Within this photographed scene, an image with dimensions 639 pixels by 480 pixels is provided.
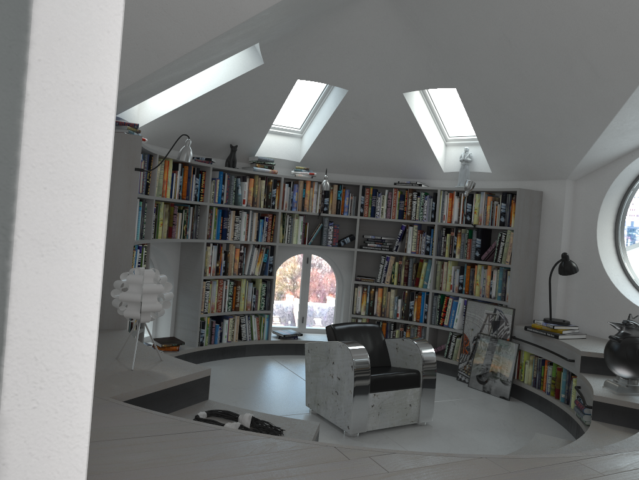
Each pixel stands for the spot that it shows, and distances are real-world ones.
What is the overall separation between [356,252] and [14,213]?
18.2 feet

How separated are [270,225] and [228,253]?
631 millimetres

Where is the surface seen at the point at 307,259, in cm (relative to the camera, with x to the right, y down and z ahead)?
(-14, 45, 685)

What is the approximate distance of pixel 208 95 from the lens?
4976mm

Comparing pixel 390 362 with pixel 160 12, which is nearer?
pixel 160 12

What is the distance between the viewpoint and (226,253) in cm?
595

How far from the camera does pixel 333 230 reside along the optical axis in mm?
6489

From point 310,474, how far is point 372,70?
14.0 ft

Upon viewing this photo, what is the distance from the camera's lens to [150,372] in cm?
289

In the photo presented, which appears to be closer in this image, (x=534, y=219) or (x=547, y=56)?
(x=547, y=56)

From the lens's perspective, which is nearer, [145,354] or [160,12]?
[160,12]

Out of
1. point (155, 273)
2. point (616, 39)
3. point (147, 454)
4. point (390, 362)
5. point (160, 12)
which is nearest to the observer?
point (147, 454)

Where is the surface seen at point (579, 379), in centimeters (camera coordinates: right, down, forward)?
(208, 124, 442)

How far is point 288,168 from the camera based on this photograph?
667cm

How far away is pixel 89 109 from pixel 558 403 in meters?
4.81

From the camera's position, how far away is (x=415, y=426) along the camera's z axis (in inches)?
173

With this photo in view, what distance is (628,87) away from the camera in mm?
4029

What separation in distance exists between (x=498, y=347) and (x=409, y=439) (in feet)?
5.96

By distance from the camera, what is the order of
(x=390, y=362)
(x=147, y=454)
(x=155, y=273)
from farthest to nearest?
(x=390, y=362) → (x=155, y=273) → (x=147, y=454)

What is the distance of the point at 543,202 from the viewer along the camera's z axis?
5672 millimetres

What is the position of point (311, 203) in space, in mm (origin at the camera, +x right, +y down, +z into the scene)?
(-98, -232, 6456)

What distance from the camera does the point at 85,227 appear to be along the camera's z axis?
1088mm

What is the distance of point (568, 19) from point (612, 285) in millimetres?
2530
